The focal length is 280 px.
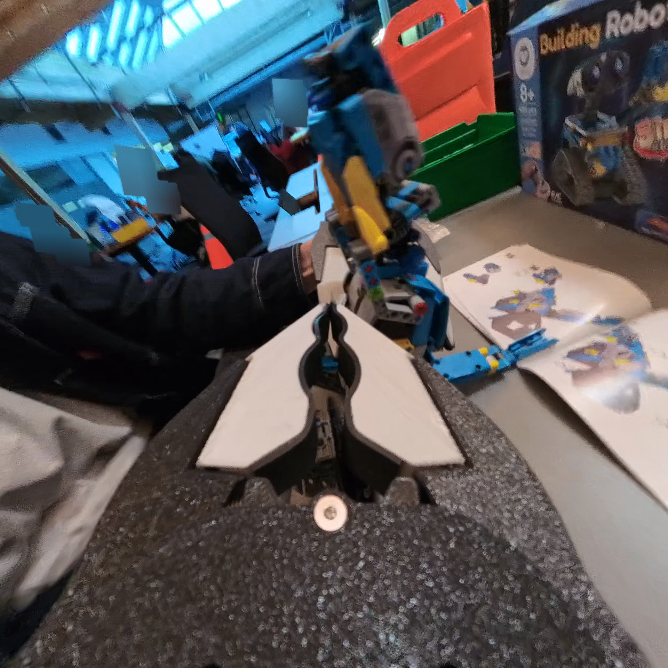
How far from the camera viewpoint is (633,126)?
0.933 feet

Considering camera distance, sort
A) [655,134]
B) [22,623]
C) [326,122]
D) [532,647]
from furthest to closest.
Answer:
[22,623] > [655,134] > [326,122] > [532,647]

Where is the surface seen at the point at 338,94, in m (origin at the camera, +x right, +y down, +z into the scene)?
(0.002, -0.105, 0.123)

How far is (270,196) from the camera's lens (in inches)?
134.79

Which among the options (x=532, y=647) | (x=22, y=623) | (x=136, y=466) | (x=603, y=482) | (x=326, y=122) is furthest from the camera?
(x=22, y=623)

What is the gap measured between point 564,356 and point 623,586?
0.159m

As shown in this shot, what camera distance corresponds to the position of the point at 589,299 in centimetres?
27.0

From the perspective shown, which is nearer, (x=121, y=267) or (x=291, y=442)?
(x=291, y=442)

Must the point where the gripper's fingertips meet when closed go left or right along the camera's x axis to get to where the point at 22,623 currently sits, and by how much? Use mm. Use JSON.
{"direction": "left", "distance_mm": 364}

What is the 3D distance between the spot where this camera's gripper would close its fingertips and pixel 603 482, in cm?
22.0

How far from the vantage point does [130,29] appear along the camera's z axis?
163.70 inches

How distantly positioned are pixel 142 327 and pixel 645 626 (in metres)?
0.549

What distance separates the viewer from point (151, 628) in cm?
3.9

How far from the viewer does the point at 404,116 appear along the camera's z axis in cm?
12.7

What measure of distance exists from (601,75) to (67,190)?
6170 mm

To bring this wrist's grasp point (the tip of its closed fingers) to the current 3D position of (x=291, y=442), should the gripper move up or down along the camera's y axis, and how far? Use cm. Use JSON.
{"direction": "down", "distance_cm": 4.2}

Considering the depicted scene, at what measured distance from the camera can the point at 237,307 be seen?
0.404m

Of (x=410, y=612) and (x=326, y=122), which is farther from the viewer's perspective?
(x=326, y=122)

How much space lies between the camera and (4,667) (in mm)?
302

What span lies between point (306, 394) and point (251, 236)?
4.929 ft

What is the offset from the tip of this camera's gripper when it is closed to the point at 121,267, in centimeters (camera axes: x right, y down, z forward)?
(-32.1, -8.6, 27.2)

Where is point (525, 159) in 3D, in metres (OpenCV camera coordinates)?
(0.315, -0.287, 0.461)

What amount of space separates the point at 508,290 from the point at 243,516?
0.360 metres

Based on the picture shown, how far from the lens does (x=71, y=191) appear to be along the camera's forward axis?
14.064 ft

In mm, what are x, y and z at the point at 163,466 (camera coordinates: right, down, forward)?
(-39, 30, 63)

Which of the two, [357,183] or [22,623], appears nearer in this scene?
[357,183]

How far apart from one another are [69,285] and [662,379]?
62.5 cm
